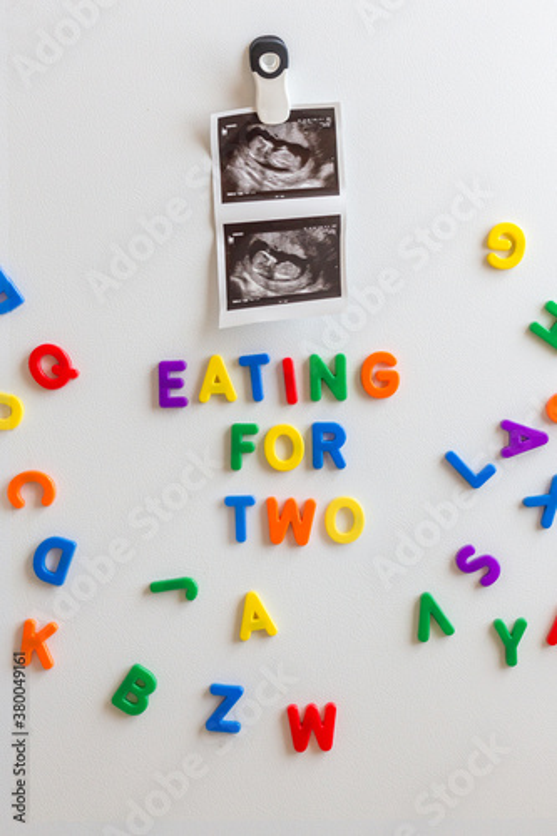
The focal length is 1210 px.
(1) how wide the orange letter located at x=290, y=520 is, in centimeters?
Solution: Best guess: 3.9 centimeters.
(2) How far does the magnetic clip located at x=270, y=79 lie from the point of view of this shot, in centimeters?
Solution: Depth: 98.2 centimeters.
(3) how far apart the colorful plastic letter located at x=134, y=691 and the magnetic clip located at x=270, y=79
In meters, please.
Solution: About 0.517 meters, straight-line.
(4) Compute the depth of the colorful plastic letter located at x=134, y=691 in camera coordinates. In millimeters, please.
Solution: That's 1013 millimeters.
